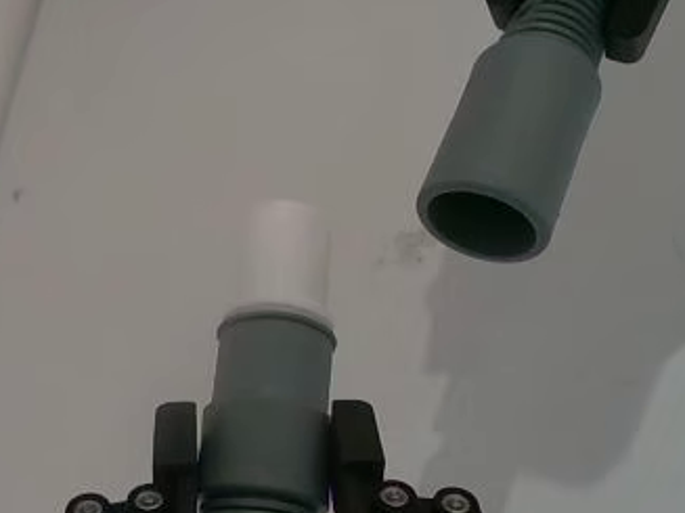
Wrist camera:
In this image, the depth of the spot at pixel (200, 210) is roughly 39.5 centimeters.
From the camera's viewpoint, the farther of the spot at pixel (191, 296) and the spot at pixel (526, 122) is the spot at pixel (191, 296).
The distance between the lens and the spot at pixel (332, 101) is 38.0 centimeters.
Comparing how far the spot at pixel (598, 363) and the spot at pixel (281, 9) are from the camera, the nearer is the spot at pixel (598, 363).
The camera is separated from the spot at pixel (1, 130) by 53.4 centimeters.
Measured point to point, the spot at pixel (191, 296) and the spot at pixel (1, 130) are 24.6 centimeters apart.
